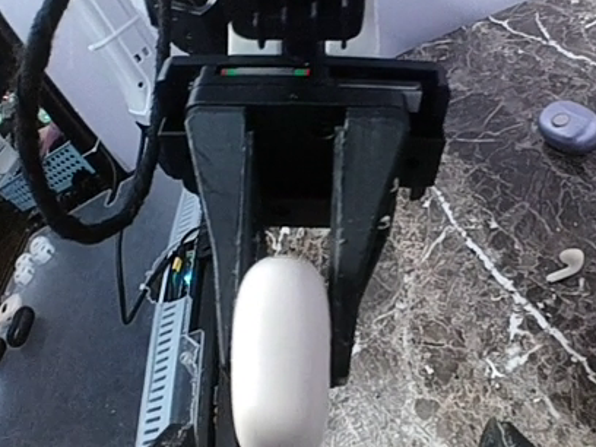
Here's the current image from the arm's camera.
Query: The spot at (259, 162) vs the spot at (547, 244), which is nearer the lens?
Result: the spot at (259, 162)
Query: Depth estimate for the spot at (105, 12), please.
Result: 41.0 cm
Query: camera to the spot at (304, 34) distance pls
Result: 12.2 cm
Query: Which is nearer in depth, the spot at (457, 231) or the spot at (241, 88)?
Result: the spot at (241, 88)
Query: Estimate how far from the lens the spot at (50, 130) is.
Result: 91.2 cm
